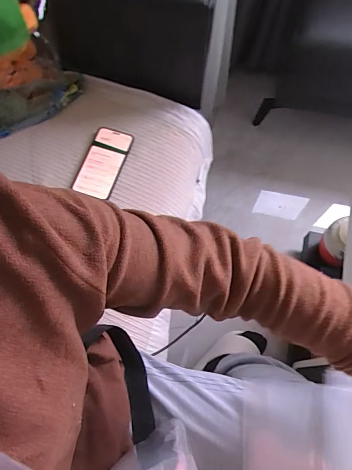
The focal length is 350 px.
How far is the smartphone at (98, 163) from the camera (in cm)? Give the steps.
Opposite edges: (117, 130), (89, 195)
Actual size across the view ~ 14.9 cm
Apparent size = sqrt((117 - 89)**2 + (195 - 130)**2) = 71 px
Distance = focal length * actual size / apparent size = 350 * 14.9 / 71 = 73.5 cm
